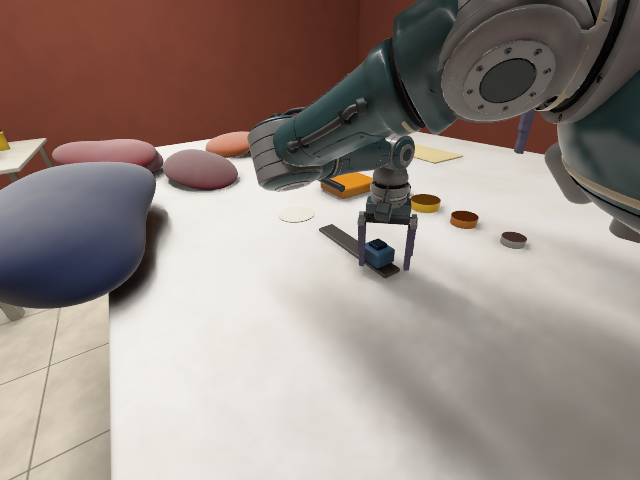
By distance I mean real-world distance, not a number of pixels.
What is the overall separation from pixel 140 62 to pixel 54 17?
0.824m

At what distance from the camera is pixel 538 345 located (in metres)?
0.468

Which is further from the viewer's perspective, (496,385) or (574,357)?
(574,357)

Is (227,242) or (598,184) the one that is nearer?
(598,184)

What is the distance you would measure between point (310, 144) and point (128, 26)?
15.300 ft

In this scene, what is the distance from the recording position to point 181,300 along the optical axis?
0.597 m

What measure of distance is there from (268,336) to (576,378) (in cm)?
45.1

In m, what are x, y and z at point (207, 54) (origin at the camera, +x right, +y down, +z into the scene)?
(-1.530, -2.523, 4.106)

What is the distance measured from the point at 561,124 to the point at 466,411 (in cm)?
34.4

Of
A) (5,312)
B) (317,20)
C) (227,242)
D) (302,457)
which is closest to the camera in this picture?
(302,457)

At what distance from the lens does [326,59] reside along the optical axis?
5.012 m

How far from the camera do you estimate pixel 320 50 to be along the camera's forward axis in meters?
4.899

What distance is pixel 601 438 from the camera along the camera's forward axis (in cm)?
35.2

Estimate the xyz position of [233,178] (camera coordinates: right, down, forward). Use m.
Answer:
(-0.337, -0.240, 1.177)

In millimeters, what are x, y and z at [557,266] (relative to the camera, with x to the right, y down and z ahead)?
(502, 56, 639)

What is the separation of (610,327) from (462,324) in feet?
0.764

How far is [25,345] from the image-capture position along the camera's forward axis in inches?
60.58

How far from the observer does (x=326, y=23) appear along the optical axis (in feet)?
15.668

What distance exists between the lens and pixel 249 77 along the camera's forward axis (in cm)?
450.1

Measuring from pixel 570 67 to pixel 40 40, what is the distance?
15.955 feet

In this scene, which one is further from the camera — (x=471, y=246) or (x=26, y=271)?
(x=471, y=246)

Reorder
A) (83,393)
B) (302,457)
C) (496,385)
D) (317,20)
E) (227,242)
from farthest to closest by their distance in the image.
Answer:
1. (317,20)
2. (83,393)
3. (227,242)
4. (496,385)
5. (302,457)

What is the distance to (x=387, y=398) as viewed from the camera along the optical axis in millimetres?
405
